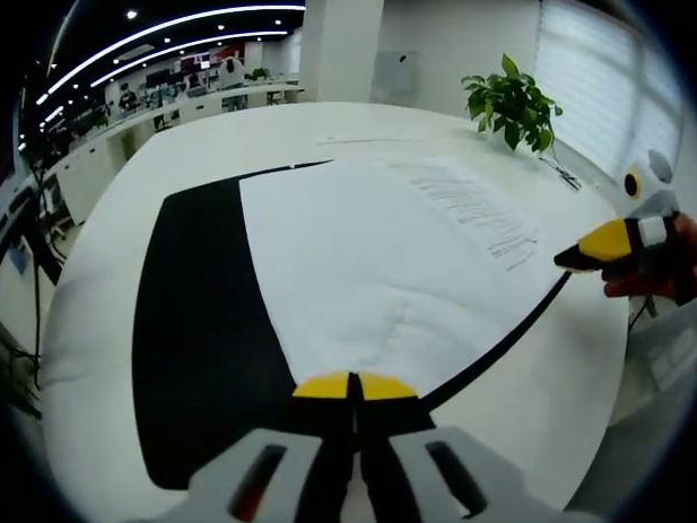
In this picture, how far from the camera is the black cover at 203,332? I'd say 129 millimeters.
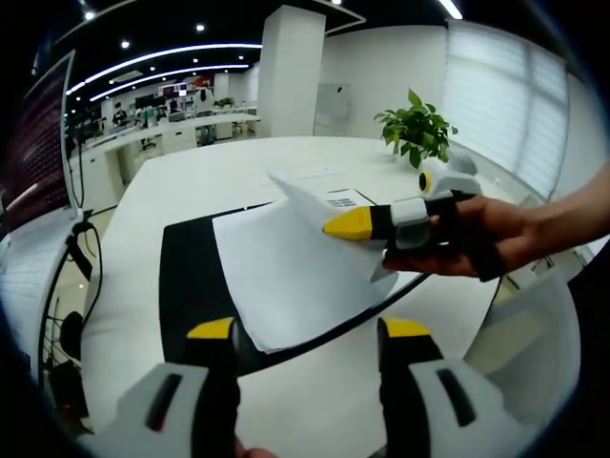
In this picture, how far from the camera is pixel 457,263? I'd say 156 millimeters.
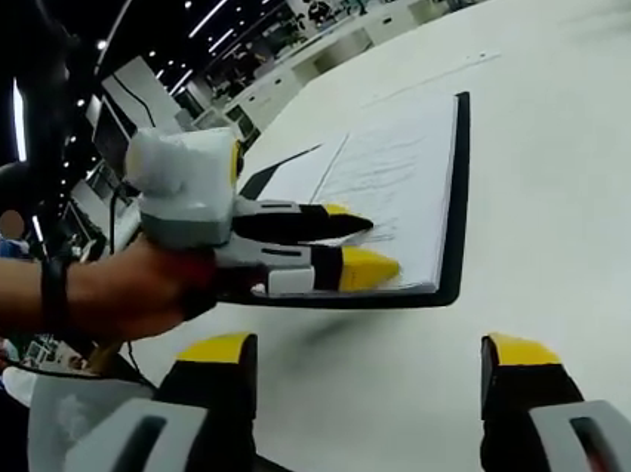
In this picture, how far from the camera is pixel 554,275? I'd say 153 millimeters.
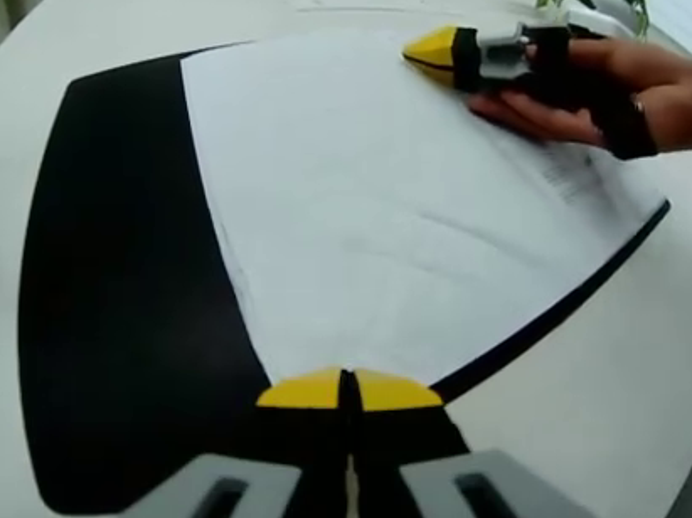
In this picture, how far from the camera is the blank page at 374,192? I'd say 181 millimeters.
